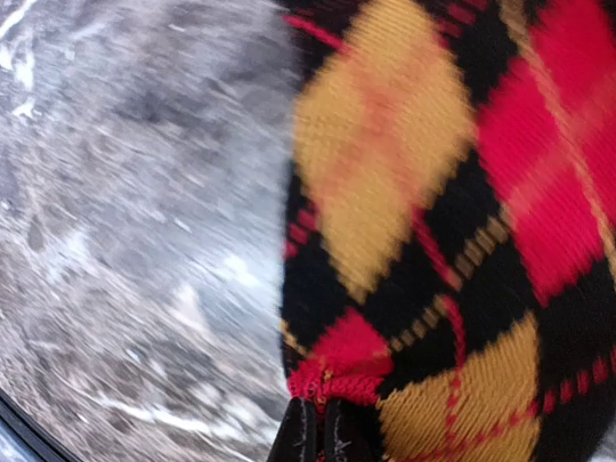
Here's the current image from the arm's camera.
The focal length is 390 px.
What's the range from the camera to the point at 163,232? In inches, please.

Estimated at 4.1 in.

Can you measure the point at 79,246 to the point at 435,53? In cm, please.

I get 12.5 cm.

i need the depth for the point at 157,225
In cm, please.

10.5 cm.

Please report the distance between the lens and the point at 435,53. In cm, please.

7.0 cm.

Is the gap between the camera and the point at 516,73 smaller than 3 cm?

No.

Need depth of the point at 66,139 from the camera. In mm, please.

That's 116 mm.

